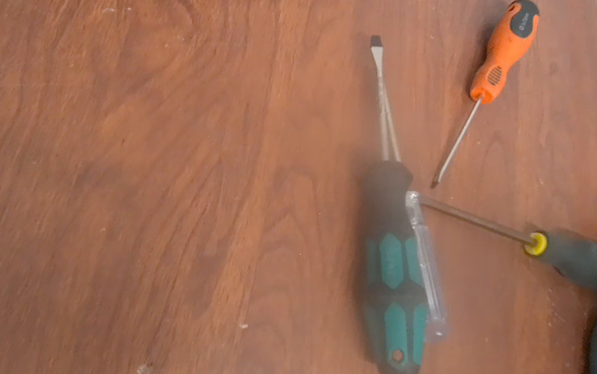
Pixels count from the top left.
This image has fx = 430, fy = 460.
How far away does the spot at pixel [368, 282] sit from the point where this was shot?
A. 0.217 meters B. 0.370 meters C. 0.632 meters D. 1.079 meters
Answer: A
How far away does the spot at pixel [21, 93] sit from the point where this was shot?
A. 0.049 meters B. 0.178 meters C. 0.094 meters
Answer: B
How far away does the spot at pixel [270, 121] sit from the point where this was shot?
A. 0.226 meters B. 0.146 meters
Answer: A
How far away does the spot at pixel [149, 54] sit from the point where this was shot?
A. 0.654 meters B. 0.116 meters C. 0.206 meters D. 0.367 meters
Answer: C
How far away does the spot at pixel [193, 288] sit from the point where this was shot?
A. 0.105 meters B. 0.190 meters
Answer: B
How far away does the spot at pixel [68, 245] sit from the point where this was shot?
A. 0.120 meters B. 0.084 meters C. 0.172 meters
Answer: C
